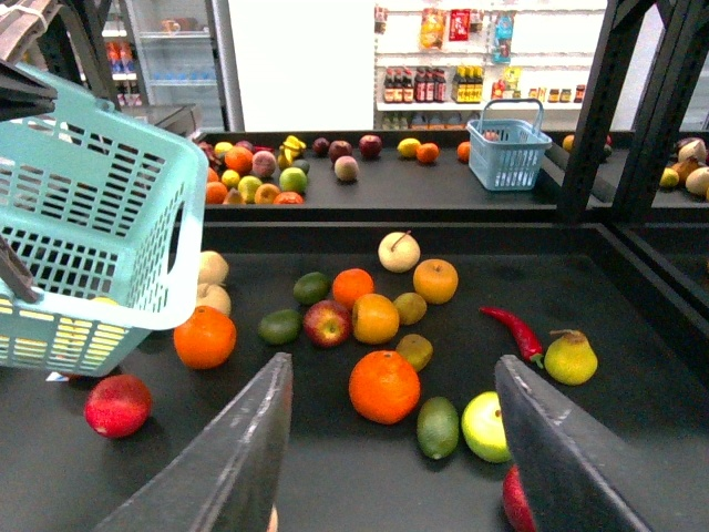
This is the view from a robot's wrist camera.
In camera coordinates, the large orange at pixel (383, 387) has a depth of 58.4 cm.
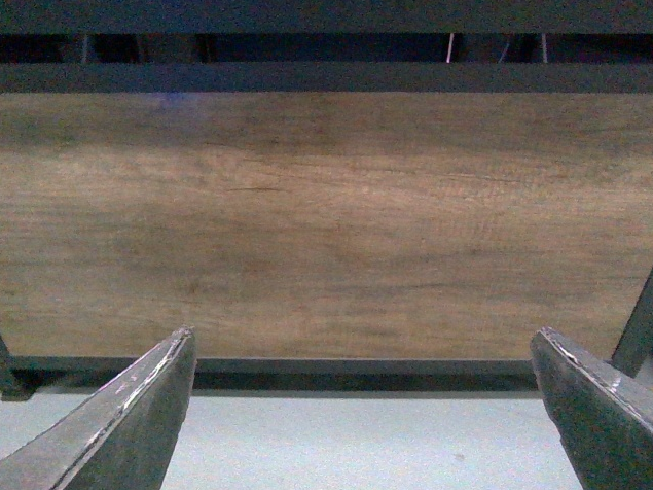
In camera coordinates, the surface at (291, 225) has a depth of 48.8 cm.
